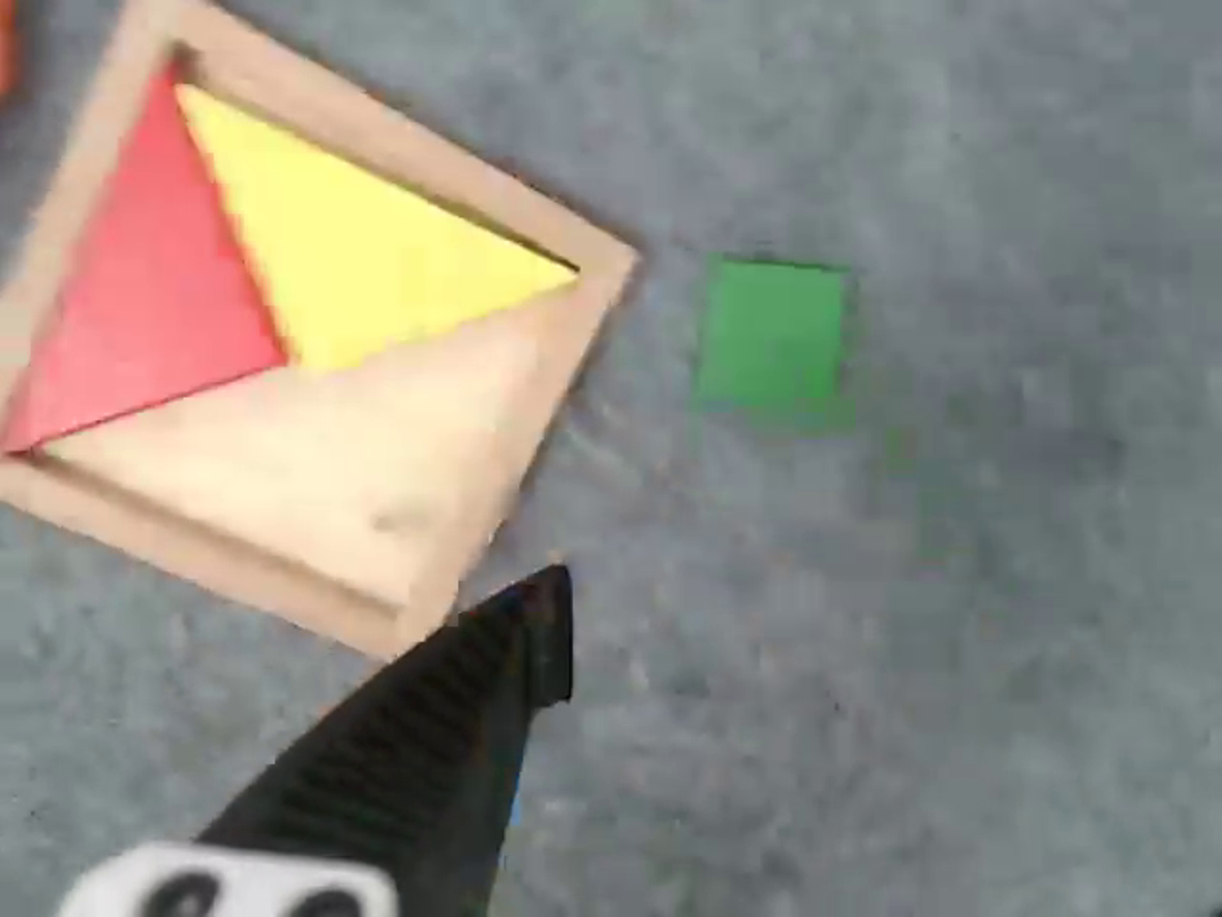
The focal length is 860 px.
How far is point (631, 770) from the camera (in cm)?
26.1
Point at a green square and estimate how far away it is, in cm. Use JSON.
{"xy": [768, 335], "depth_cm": 22.5}
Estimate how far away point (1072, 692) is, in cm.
27.4
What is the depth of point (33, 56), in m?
0.21
